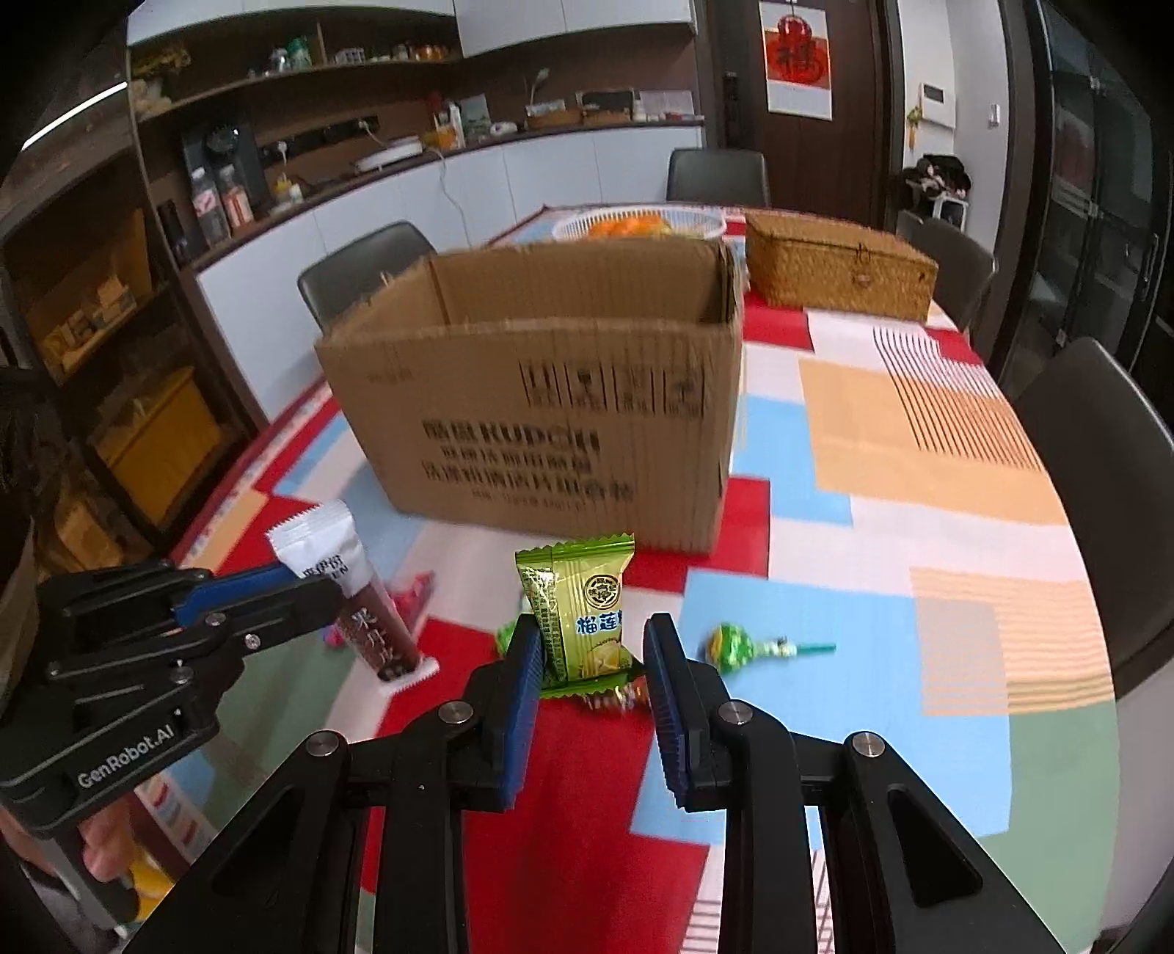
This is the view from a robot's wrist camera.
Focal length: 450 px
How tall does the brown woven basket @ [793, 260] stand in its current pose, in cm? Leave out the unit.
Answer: 9.2
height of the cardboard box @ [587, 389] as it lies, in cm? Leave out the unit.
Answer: 15.0
